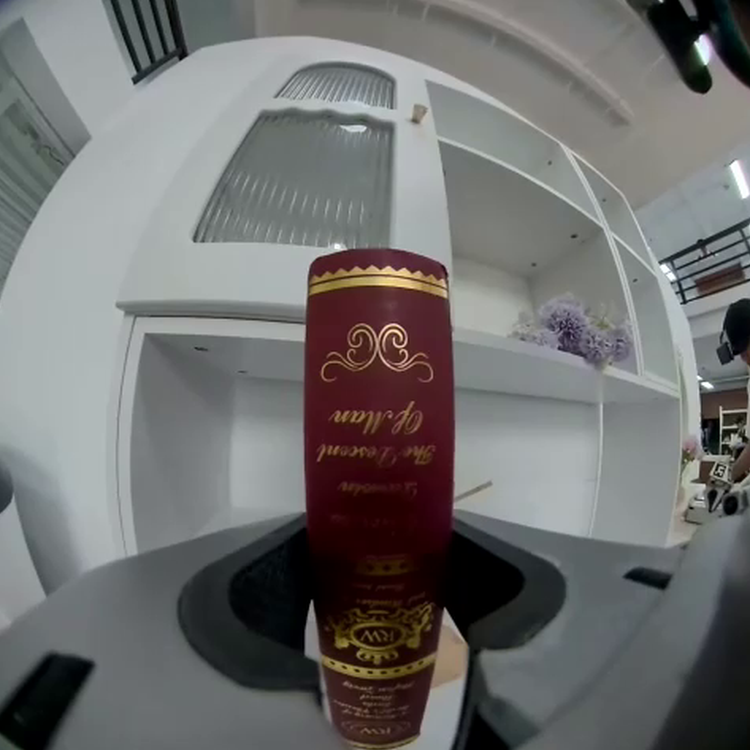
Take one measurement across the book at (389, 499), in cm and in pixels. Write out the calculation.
True size ≈ 4.9 cm
Edges: (306, 499), (451, 499)
Apparent size = 451 - 306 = 145 px
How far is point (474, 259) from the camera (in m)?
0.491
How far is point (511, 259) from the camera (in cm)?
47.1
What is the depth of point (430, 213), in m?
0.198
